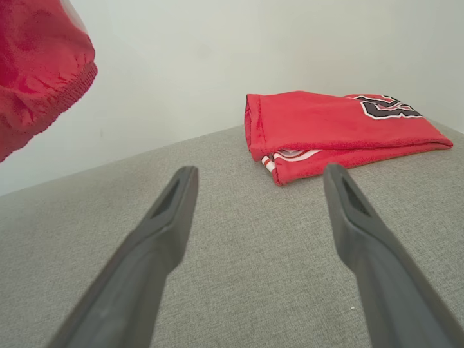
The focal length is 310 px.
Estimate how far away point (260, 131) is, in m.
0.381
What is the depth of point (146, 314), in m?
0.067
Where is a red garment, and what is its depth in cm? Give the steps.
Position in the image: (310, 129)
Opposite edges: (247, 141), (433, 127)
Apparent size = √((433 − 247)² + (141 − 127)²) = 187 px
Real size ≈ 21.5 cm
Distance from the camera = focal length × real size / apparent size = 310 × 21.5 / 187 = 35.6 cm
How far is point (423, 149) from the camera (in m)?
0.339
